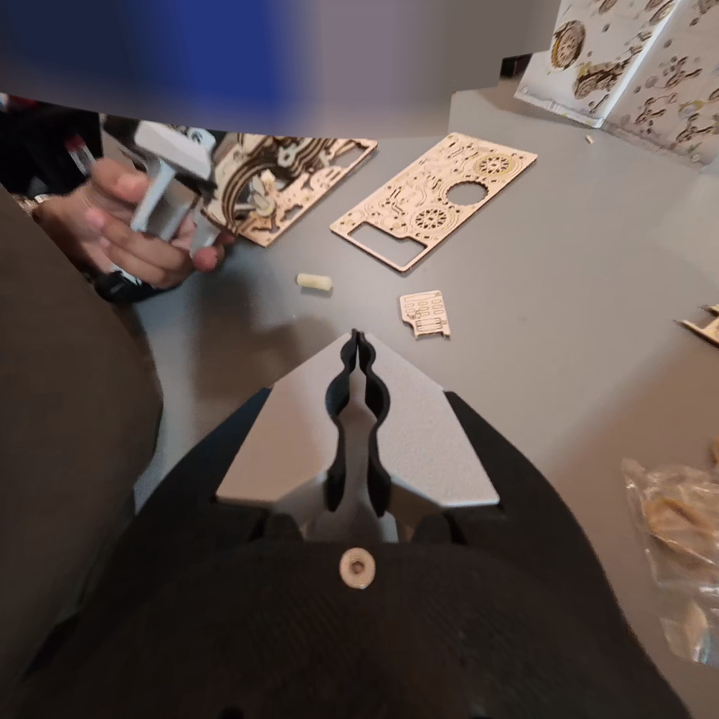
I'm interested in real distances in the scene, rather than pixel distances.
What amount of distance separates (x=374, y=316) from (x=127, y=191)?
16.3 centimetres

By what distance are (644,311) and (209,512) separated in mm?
233

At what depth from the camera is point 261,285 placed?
24.7 cm

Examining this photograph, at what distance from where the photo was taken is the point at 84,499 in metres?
0.14

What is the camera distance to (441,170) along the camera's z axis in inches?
10.73

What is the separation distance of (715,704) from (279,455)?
171 mm

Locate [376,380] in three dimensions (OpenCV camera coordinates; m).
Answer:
(0.006, 0.007, 0.101)

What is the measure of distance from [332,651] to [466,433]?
0.177 feet

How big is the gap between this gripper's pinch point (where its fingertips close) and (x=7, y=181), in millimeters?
1273

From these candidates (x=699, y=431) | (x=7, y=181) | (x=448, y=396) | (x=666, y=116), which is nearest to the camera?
(x=448, y=396)

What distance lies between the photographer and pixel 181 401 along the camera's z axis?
206mm

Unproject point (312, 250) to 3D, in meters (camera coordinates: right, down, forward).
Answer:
(-0.040, -0.093, 0.257)

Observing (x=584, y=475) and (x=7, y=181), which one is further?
(x=7, y=181)

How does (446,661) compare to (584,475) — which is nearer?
(446,661)

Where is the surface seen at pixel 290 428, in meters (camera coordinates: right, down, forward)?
(-0.018, 0.019, 0.081)

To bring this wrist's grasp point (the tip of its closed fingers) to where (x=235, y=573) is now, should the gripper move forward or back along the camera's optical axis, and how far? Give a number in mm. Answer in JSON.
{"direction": "back", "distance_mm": 104}

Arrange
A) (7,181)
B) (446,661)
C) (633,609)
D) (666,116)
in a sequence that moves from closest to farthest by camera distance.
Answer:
1. (446,661)
2. (633,609)
3. (666,116)
4. (7,181)

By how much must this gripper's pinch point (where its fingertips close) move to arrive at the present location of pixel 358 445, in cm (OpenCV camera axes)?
(0.0, 6.3, 1.6)

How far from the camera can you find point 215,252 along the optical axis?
19.5 centimetres

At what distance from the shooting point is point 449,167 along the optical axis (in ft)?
0.89

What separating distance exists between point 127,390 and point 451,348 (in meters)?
0.20

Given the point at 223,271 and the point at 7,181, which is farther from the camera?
the point at 7,181

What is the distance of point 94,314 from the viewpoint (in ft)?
0.59

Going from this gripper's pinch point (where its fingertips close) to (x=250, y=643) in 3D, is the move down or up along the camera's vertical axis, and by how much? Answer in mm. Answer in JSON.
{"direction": "down", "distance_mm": 54}

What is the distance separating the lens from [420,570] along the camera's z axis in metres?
0.05

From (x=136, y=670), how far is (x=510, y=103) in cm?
44.2

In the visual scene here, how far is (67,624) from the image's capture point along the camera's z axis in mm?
160
